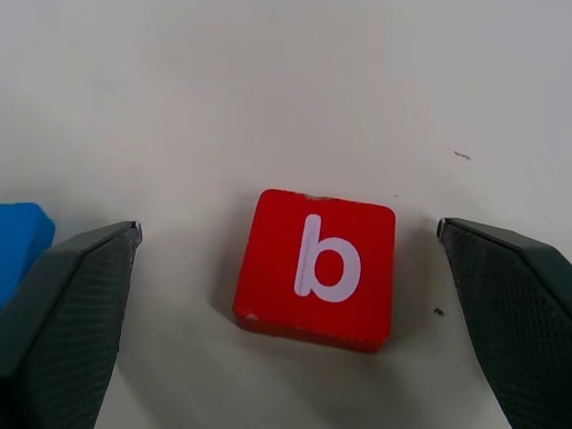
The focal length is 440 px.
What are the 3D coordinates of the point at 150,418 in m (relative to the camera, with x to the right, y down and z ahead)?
(-0.028, 0.042, 0.091)

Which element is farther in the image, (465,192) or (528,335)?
(465,192)

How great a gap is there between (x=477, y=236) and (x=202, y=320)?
0.06 meters

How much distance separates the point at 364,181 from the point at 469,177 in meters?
0.03

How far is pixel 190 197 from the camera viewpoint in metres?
0.12

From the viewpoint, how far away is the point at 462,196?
11.9 cm

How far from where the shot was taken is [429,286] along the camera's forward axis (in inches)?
4.18

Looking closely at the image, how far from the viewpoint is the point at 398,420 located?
91 millimetres

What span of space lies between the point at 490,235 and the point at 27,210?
3.90 inches

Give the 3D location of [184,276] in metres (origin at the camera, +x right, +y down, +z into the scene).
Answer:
(-0.024, 0.015, 0.106)

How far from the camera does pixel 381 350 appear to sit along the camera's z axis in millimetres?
98

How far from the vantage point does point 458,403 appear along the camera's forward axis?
0.09 m

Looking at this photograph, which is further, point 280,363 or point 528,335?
point 280,363

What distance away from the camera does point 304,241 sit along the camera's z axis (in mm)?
98

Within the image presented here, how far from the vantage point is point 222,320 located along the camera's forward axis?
0.334 ft

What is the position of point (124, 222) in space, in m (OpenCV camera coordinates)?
(-0.035, 0.002, 0.094)

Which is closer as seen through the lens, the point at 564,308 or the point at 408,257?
the point at 564,308

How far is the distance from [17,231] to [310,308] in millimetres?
67

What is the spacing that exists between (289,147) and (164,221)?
4.1 centimetres

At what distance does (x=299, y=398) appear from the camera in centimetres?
9.3
